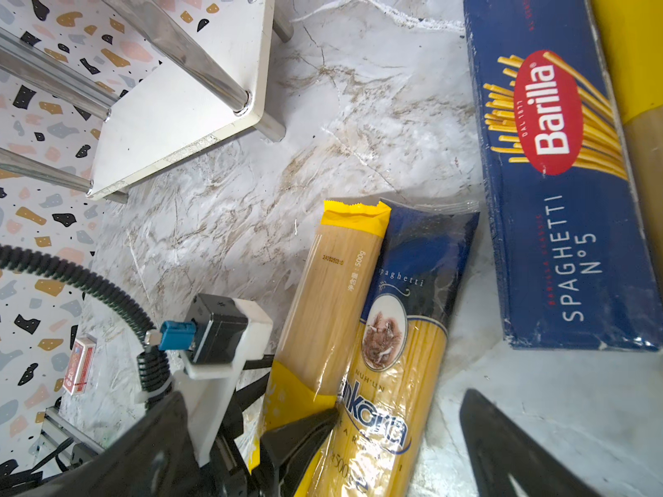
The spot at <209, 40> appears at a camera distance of 15.8 inches.
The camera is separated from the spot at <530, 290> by 6.7 inches.
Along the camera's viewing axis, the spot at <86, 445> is 18.9 inches out.
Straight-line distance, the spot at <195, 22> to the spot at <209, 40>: 9.2 inches.
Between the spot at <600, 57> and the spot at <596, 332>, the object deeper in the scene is the spot at <600, 57>.
